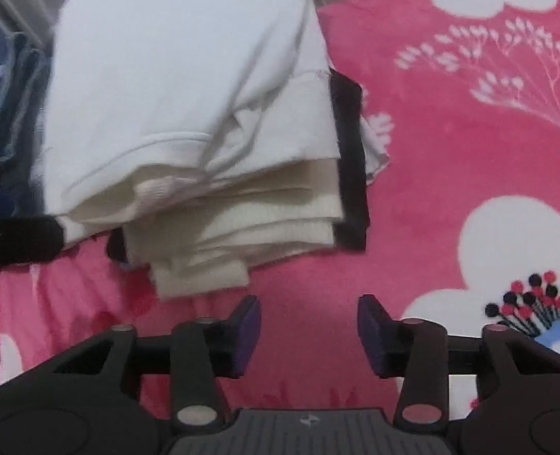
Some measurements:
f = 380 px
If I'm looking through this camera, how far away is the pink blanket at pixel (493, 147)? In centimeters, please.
29.8cm.
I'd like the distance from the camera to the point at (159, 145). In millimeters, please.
The point at (159, 145) sits about 227mm away.
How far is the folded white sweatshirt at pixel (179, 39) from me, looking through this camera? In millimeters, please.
Around 247mm.
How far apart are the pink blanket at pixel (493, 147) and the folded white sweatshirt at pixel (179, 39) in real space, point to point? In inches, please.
Roughly 10.6in in a straight line.
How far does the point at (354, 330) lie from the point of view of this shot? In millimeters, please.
Depth: 269mm.
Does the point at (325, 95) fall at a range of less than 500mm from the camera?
Yes.
